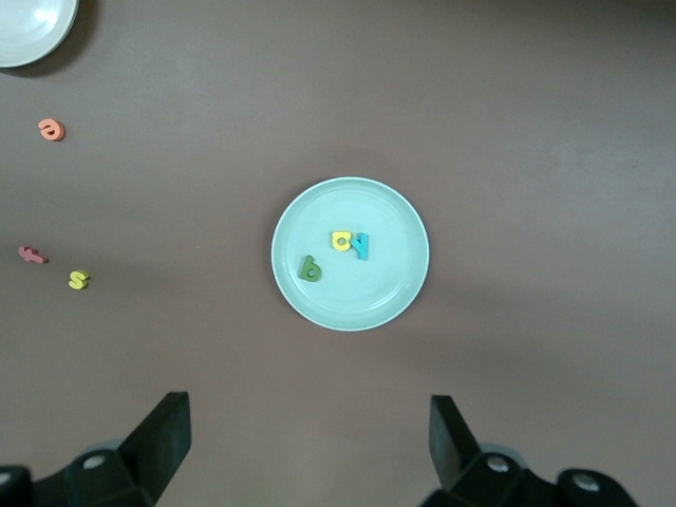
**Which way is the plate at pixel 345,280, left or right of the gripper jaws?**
Hmm, right.

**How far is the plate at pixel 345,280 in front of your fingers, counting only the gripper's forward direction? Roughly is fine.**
I'd say 38 cm.

